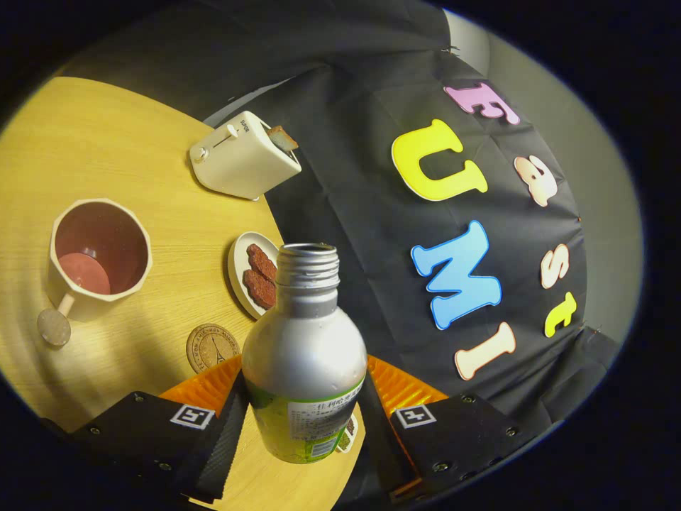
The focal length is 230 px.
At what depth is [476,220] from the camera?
0.68m

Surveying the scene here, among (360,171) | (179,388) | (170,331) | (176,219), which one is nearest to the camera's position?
(179,388)

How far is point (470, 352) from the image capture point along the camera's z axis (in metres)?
0.69

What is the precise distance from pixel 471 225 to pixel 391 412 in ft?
2.49

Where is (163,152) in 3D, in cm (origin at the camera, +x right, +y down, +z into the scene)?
(-34.1, -24.8, 32.0)

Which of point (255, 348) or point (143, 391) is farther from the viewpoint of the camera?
point (143, 391)

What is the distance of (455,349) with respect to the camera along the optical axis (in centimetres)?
70.1

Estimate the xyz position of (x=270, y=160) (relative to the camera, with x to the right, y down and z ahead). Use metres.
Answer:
(-0.132, -0.218, 0.413)

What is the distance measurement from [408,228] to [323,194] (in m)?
0.29

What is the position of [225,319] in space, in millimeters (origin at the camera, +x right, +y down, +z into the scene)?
(-160, 104, 286)

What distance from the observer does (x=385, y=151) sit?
0.70 metres

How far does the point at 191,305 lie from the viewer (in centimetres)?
24.6

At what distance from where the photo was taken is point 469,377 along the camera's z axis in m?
0.69

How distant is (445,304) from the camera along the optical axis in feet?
2.31

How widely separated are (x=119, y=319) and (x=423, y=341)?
2.651 feet

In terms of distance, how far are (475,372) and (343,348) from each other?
922 mm

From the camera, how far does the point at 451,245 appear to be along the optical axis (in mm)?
694

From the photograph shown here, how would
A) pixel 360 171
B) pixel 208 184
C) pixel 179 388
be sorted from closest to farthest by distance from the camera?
pixel 179 388 → pixel 208 184 → pixel 360 171

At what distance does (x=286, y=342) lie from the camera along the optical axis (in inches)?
3.49

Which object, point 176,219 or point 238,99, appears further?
point 238,99

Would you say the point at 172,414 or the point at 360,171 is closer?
the point at 172,414

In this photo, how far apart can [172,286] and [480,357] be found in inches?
37.69

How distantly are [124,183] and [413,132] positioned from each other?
2.709 ft
